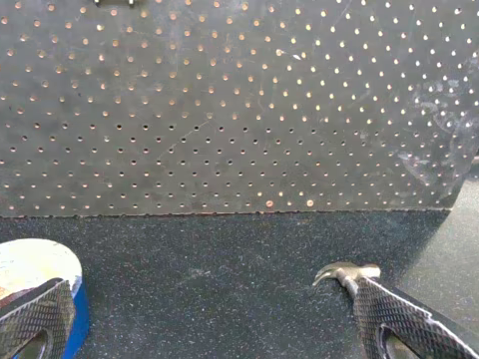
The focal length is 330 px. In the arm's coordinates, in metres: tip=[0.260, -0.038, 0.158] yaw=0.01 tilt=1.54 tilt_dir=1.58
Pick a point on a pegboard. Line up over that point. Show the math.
Pegboard: pixel (160, 106)
Going straight down, the gripper lands: below the image
Offset right in the image ≈ -0.058 m
Offset up in the image ≈ 0.241 m
Image right, in the arm's axes = (cos(yaw), sin(yaw)) = (cos(0.01), sin(0.01)) = (1.000, 0.010)
Image up, in the arm's axes = (-sin(yaw), cos(yaw)) = (-0.010, 1.000)
Move = offset right × image right + offset up × image up = -0.058 × (1.000, 0.010) + 0.241 × (-0.010, 1.000) = (-0.060, 0.240) m
Goal = tip + move = (0.260, -0.038) + (-0.060, 0.240) = (0.200, 0.202) m
Distance to move = √((-0.060)² + 0.240²) = 0.247 m
Lined up already (within 0.02 m)? 0.247 ≥ 0.02, so no
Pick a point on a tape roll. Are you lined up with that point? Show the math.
Tape roll: pixel (13, 265)
Going straight down, the gripper lands: below the image
Offset right in the image ≈ -0.152 m
Offset up in the image ≈ 0.114 m
Image right, in the arm's axes = (cos(yaw), sin(yaw)) = (cos(0.01), sin(0.01)) = (1.000, 0.010)
Image up, in the arm's axes = (-sin(yaw), cos(yaw)) = (-0.010, 1.000)
Move = offset right × image right + offset up × image up = -0.152 × (1.000, 0.010) + 0.114 × (-0.010, 1.000) = (-0.153, 0.112) m
Goal = tip + move = (0.260, -0.038) + (-0.153, 0.112) = (0.107, 0.074) m
Distance to move = √((-0.153)² + 0.112²) = 0.190 m
Lined up (within 0.02 m)? 0.190 ≥ 0.02, so no
